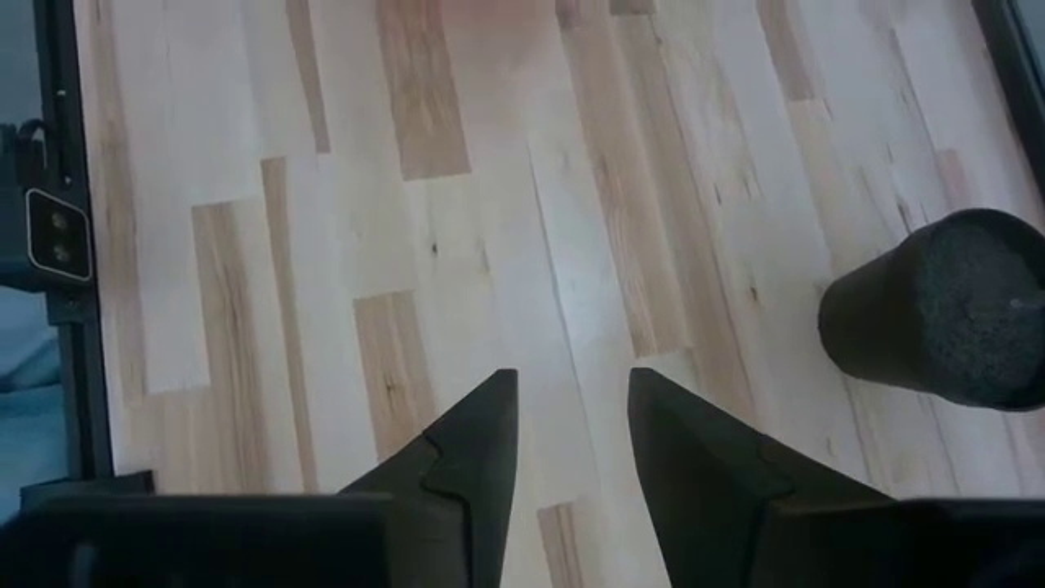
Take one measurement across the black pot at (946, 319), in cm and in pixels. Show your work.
Physical size ≈ 10.2 cm
Opposite edges: (931, 224), (931, 394)
Size in pixels = 394 - 224 = 170 px
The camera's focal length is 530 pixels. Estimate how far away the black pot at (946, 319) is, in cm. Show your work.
Distance from the camera = focal length * physical size / size in pixels = 530 * 10.2 / 170 = 31.8 cm
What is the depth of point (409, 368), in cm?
33.5
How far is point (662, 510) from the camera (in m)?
0.087
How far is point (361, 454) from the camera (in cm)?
32.0
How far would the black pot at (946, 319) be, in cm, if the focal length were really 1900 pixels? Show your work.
Distance from the camera = focal length * physical size / size in pixels = 1900 * 10.2 / 170 = 114.0 cm
